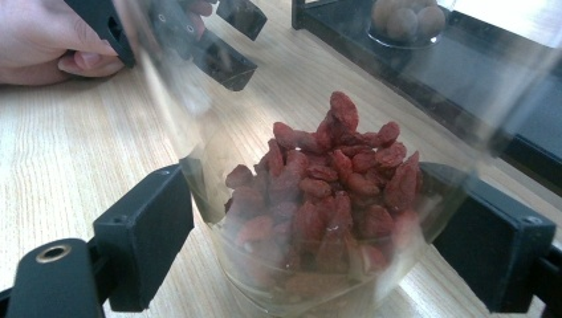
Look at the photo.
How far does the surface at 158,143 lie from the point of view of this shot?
175 millimetres
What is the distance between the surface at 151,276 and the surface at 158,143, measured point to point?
121 millimetres
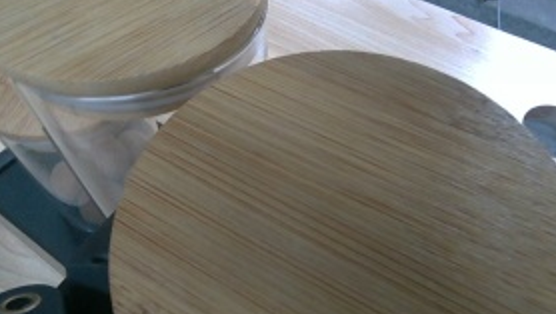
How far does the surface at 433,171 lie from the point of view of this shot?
67 millimetres
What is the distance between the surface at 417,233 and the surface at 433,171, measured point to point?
11 millimetres
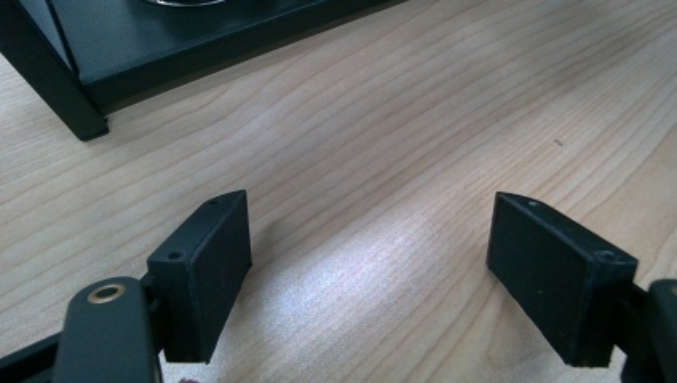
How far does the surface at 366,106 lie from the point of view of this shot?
137 millimetres
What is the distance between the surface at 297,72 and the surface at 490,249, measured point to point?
101 millimetres
